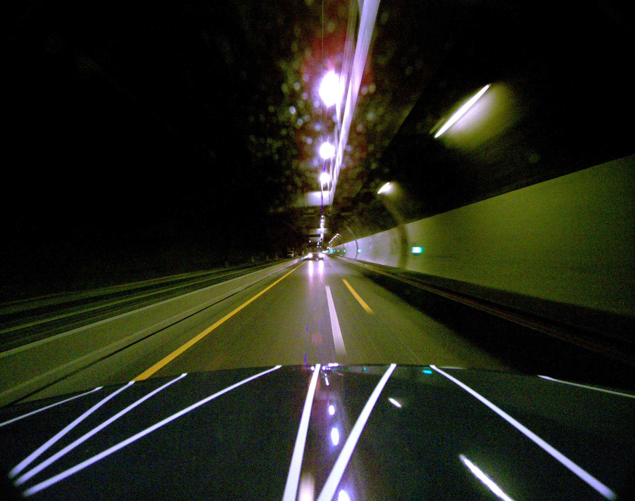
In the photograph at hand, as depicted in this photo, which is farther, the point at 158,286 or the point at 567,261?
the point at 158,286

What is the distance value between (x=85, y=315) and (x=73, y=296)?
4.40 metres

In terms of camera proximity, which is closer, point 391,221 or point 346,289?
point 346,289

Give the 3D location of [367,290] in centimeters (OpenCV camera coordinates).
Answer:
(196, 149, 899)

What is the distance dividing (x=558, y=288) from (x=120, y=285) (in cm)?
1768

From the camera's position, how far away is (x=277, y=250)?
56034 mm

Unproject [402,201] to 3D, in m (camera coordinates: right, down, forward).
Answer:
(4.94, -3.05, 13.13)

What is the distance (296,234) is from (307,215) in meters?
44.8

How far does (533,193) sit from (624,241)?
82.7 inches

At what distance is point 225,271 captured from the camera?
66.5ft

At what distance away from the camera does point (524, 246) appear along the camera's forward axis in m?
6.43

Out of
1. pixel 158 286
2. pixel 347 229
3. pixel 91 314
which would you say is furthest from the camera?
pixel 347 229

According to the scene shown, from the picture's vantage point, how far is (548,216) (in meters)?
5.67

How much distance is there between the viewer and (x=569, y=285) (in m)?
5.15

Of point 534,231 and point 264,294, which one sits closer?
point 534,231

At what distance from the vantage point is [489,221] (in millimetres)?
7631

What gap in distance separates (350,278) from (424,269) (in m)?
4.11

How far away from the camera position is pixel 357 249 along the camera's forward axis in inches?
1431

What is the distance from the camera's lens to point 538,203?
231 inches

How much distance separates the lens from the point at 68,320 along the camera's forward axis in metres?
6.03

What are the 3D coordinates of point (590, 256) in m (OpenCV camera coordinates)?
(5.89, 0.09, 4.82)

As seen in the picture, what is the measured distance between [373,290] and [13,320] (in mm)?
11059

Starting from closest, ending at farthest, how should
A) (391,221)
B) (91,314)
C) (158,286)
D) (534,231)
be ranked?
(534,231), (91,314), (158,286), (391,221)
